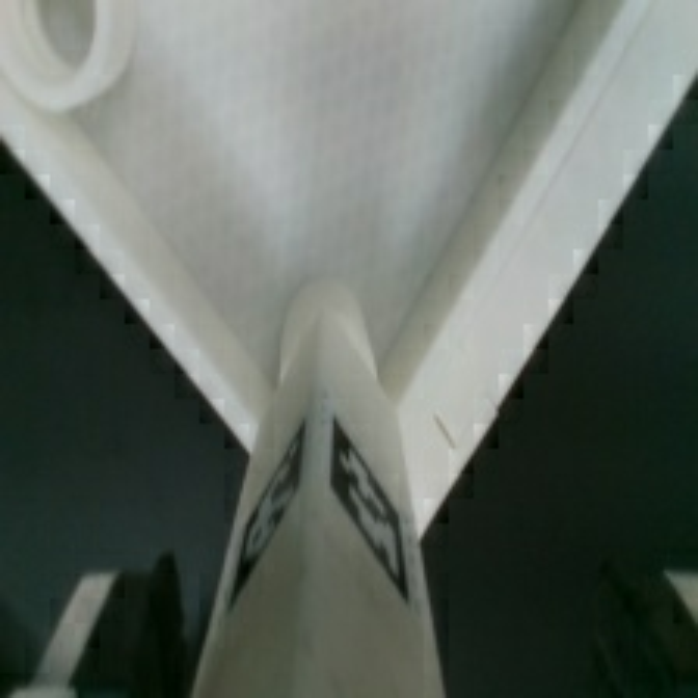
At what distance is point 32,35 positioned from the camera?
0.147 metres

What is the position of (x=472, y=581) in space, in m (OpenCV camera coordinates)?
(0.053, 0.060, 0.222)

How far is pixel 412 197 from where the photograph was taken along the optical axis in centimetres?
18.3

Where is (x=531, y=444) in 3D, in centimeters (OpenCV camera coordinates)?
(7.6, 2.4, 21.1)

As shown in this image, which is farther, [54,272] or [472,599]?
[472,599]

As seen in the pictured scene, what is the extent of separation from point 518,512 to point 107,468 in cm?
17.1

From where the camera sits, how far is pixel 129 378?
187 mm

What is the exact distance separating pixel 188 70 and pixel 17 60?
4.8 centimetres

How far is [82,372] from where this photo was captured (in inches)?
7.24

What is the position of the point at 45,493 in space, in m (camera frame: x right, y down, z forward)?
(-0.120, 0.033, 0.192)

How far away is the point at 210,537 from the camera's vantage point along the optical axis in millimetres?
204

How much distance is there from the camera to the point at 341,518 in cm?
7.7

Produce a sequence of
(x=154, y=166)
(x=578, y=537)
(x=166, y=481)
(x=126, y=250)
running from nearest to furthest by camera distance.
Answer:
(x=126, y=250), (x=154, y=166), (x=166, y=481), (x=578, y=537)

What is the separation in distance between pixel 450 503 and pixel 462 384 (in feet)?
0.169

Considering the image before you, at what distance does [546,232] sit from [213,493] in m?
0.138

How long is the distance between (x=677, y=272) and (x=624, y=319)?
0.94 inches

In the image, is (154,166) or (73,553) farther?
(73,553)

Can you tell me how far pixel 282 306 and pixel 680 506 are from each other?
189 mm

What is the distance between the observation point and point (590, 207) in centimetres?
16.3

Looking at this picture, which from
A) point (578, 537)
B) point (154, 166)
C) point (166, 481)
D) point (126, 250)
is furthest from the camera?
point (578, 537)

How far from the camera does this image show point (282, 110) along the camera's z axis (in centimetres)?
17.2

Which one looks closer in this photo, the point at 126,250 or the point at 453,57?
the point at 126,250

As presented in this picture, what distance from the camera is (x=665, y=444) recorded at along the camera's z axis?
0.719 ft
